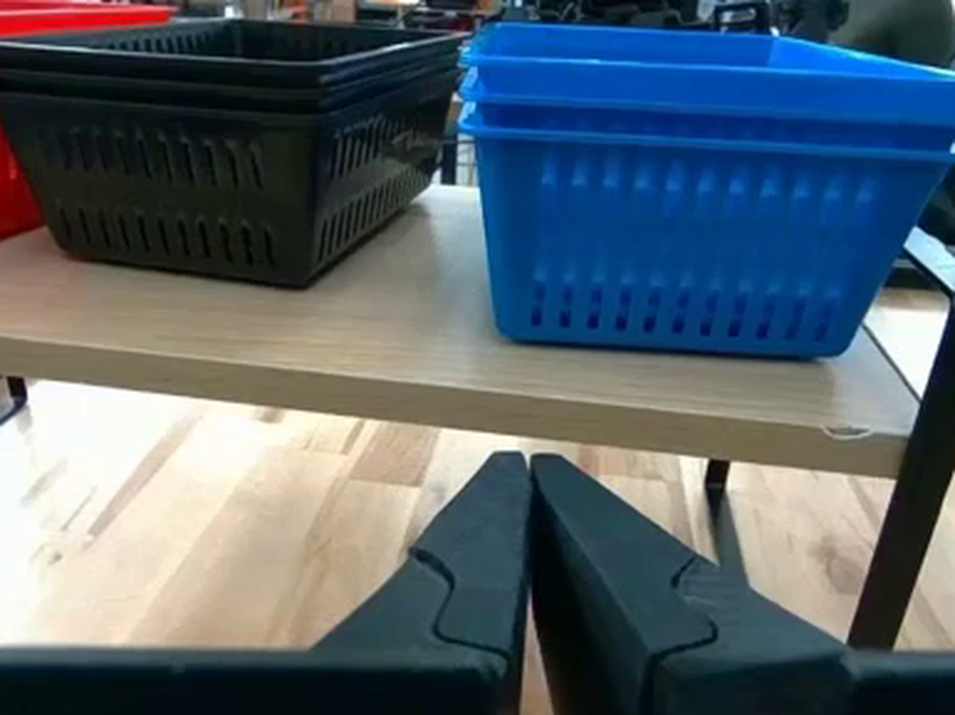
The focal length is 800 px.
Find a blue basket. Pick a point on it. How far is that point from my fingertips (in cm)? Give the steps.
Where the fingertips would meet: at (542, 493), depth ~ 11.0 cm
Blue basket: at (701, 246), depth ~ 19.5 cm
Forward = object depth - fingertip depth = 19.5 - 11.0 = 8.5 cm
Right of the fingertips ~ 4.7 cm
Down from the fingertips ~ -4.5 cm
Total distance = sqrt(forward**2 + right**2 + down**2) = sqrt(8.5**2 + 4.7**2 + (-4.5)**2) = 10.7 cm
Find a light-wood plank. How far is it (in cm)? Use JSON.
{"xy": [377, 345], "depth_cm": 21.3}
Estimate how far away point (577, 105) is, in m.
0.17
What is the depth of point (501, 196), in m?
0.19
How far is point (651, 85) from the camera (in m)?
0.17
